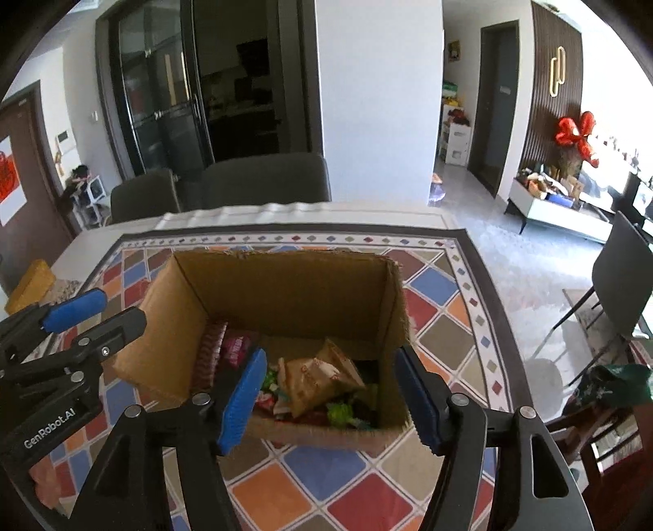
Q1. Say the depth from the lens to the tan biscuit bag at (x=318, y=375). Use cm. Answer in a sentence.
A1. The tan biscuit bag at (x=318, y=375) is at a depth of 22.2 centimeters.

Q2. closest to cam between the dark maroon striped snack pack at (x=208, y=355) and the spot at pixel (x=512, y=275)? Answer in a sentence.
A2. In the depth comparison of the dark maroon striped snack pack at (x=208, y=355) and the spot at pixel (x=512, y=275), the closer one is the dark maroon striped snack pack at (x=208, y=355).

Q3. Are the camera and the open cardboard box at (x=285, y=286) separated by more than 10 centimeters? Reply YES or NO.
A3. YES

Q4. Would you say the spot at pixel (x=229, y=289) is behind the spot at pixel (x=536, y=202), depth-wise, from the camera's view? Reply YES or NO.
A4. NO

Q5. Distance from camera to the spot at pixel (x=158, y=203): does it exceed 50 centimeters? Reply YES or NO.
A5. YES

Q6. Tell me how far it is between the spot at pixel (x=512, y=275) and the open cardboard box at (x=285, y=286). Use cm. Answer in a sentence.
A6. The distance separating the spot at pixel (x=512, y=275) and the open cardboard box at (x=285, y=286) is roughly 172.6 centimeters.

